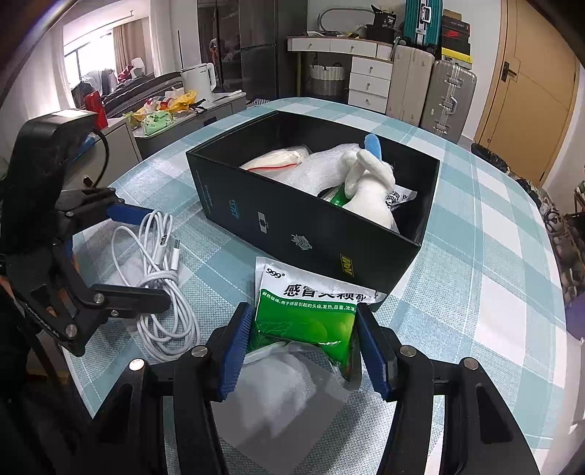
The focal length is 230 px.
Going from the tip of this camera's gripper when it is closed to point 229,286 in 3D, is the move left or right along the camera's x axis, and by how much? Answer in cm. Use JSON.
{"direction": "left", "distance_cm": 5.7}

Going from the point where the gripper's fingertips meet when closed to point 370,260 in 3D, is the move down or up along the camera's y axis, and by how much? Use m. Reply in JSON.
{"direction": "up", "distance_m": 0.033}

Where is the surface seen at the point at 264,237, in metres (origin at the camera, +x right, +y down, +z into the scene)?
(-0.029, -0.012, 0.165)

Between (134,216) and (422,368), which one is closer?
(422,368)

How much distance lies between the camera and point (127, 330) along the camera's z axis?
130 millimetres

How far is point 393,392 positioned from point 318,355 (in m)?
0.074

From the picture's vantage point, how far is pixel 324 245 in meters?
0.133

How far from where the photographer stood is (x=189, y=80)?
28.67 inches

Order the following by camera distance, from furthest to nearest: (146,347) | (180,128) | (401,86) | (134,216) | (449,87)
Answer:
1. (401,86)
2. (449,87)
3. (180,128)
4. (134,216)
5. (146,347)

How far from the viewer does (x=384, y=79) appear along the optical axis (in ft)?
4.257

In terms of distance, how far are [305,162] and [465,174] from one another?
314mm

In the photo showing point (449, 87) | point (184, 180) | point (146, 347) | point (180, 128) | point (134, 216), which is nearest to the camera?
point (146, 347)

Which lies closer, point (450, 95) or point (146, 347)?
point (146, 347)

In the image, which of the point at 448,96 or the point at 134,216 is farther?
the point at 448,96

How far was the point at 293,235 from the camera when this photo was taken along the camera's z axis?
145 mm

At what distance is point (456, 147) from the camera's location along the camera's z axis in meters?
0.376

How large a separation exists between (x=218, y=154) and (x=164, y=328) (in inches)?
5.85

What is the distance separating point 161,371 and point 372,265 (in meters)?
0.115

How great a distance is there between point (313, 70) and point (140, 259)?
6.994 feet

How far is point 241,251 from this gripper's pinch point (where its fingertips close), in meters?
0.085

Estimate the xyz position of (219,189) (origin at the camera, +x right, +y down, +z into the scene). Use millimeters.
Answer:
(-63, -48, 155)

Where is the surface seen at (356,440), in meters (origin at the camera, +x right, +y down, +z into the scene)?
(0.032, 0.112, 0.097)

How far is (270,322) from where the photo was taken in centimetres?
11.0

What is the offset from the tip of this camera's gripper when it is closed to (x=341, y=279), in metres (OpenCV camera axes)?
(0.024, -0.019, 0.018)

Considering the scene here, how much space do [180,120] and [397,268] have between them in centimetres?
97.4

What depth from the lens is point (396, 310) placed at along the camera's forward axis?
15.3 cm

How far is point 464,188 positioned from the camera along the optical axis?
0.267 m
